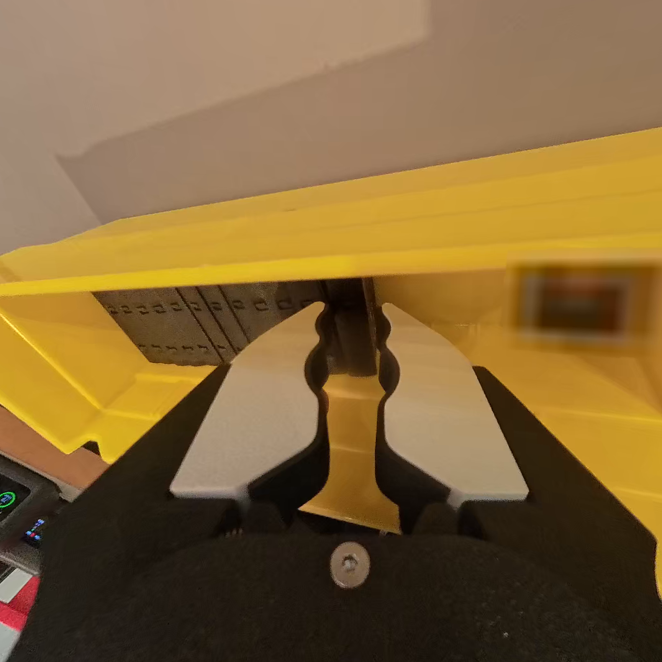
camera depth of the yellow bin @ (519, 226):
49 mm
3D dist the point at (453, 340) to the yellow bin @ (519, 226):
124 mm
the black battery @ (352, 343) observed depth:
154 mm
